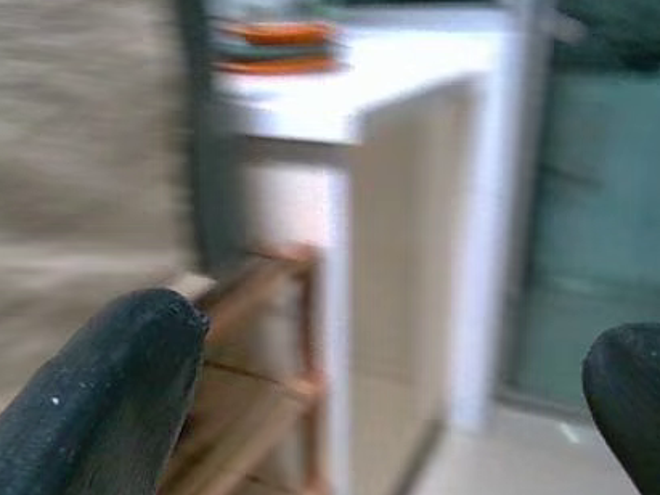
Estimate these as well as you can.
What's the range from the camera to the spot at pixel 146,336, in inches?
3.2 inches.

Give me the depth of the spot at pixel 222,468. Measure in inches.
27.6 inches.

Say the depth of the spot at pixel 68,118. Measure in inches.
16.6 inches.

For this image, determine the depth of the spot at pixel 278,323. Measure in inches.
29.7 inches.

Estimate depth: the spot at pixel 521,130. Measure in inches.
41.8 inches.

Which is further off, the spot at pixel 376,479 or the spot at pixel 196,134?
The spot at pixel 376,479.

